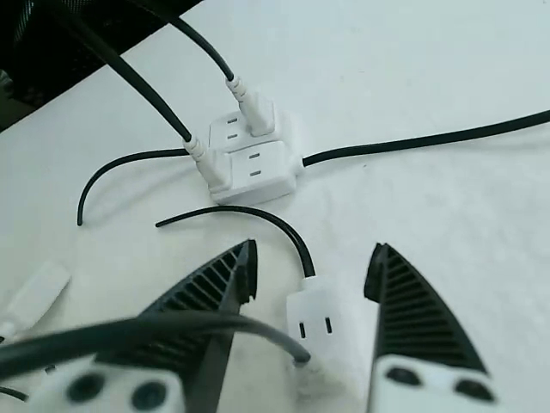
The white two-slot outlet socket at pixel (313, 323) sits 0.184 metres from the camera.
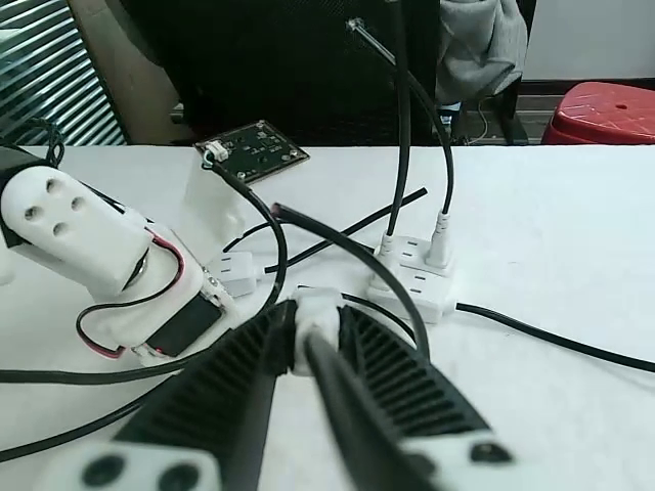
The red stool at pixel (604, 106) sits 1.103 metres from the camera.
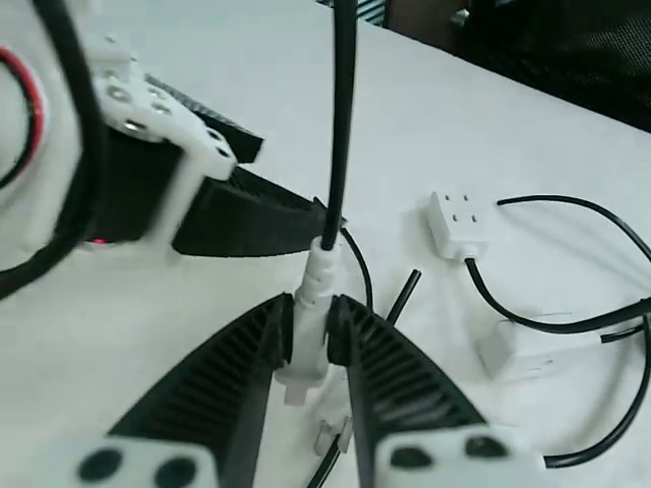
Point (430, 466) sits 0.071 metres from the camera.
